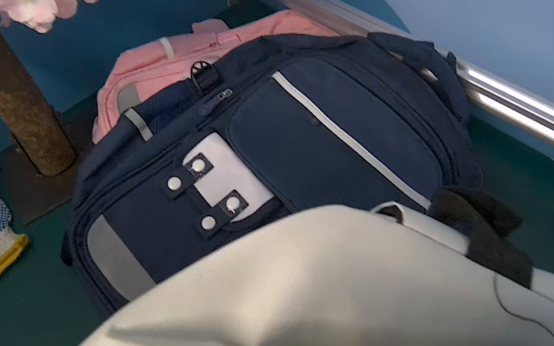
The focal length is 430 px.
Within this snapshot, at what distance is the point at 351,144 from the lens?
50.3cm

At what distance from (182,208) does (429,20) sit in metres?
0.422

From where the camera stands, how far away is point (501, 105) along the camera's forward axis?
563 millimetres

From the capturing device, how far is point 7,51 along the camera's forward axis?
0.492 meters

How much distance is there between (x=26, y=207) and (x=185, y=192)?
269 millimetres

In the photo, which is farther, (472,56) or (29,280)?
(472,56)

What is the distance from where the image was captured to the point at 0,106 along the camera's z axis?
0.516 m

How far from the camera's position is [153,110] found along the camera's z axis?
20.74 inches

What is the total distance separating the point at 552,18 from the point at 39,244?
675 mm

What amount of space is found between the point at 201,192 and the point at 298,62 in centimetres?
19.6

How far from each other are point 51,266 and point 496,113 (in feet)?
1.979

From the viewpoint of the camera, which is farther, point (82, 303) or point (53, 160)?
point (53, 160)

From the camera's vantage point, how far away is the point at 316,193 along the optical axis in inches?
18.78

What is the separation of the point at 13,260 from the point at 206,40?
1.374 feet

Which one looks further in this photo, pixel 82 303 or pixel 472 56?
pixel 472 56

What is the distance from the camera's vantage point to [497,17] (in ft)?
1.797

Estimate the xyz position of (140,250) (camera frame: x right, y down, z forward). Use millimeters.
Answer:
(-147, 78, 448)

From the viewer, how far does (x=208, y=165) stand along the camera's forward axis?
500 millimetres

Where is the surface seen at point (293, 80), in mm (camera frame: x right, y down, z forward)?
(19, -104, 535)

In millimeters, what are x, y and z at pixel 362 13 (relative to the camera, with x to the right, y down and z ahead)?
(125, -219, 654)

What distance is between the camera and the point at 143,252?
1.466 ft
